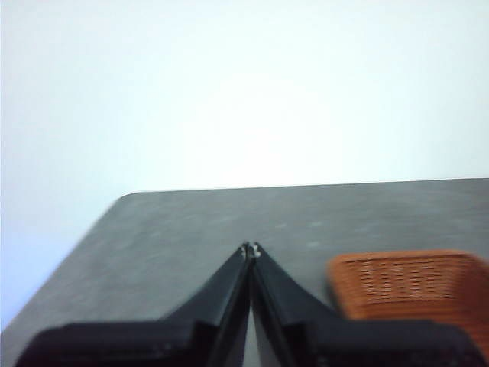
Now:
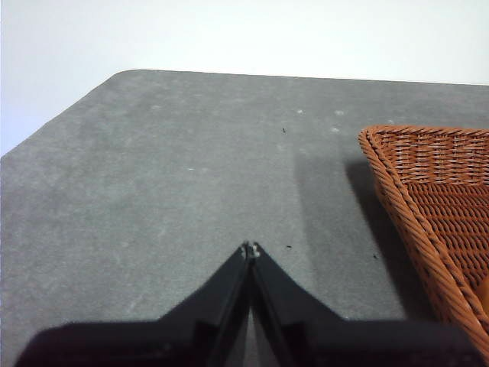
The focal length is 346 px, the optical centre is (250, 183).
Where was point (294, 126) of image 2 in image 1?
[277, 244]
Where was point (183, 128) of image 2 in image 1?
[180, 257]
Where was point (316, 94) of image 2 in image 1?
[295, 205]
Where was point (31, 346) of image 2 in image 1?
on the gripper
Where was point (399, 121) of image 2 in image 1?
[367, 229]
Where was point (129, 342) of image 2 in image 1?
on the gripper
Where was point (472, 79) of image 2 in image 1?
[431, 175]
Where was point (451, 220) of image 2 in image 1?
hidden
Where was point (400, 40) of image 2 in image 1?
[362, 150]
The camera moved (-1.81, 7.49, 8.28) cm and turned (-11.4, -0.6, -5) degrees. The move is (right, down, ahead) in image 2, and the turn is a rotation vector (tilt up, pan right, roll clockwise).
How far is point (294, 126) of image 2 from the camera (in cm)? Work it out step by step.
Same point in image 1: (277, 244)
Lens distortion: small
Without the rotation = (277, 244) rotated by (11.4, 0.6, 5) degrees = (278, 177)
Shift in y = 177 − 126 = 51 px
Pixels from centre = 177 − 183 = -6 px
Depth = (focal length × move down − pixels from centre × move ahead) / shift = (346 × 7.49 − (-6) × 8.28) / 51 = (2591.54 − (-49.68)) / 51 = 2641.22 / 51 = 51.8 cm
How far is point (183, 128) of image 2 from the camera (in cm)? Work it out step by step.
Same point in image 1: (180, 257)
Lens distortion: small
Without the rotation = (180, 257) rotated by (11.4, 0.6, 5) degrees = (182, 181)
Shift in y = 181 − 128 = 53 px
Pixels from centre = 181 − 183 = -2 px
Depth = (focal length × move down − pixels from centre × move ahead) / shift = (346 × 7.49 − (-2) × 8.28) / 53 = (2591.54 − (-16.56)) / 53 = 2608.1 / 53 = 49.2 cm
